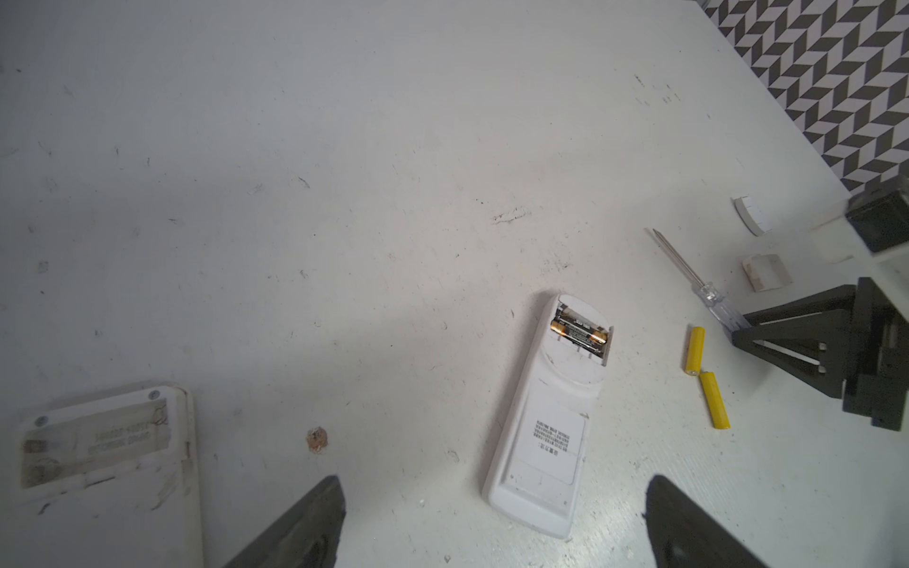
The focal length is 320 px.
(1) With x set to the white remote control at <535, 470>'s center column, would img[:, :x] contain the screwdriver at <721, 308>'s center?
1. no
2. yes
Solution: 1
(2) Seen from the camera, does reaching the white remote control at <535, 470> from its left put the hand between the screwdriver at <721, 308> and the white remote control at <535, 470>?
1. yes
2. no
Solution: 2
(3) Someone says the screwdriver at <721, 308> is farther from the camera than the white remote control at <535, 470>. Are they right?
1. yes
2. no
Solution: 1
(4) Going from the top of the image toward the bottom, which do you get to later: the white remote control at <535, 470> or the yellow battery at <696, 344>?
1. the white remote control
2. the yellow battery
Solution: 1
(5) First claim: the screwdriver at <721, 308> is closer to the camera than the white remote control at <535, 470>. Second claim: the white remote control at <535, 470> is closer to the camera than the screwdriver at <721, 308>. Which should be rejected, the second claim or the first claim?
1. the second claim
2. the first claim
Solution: 2
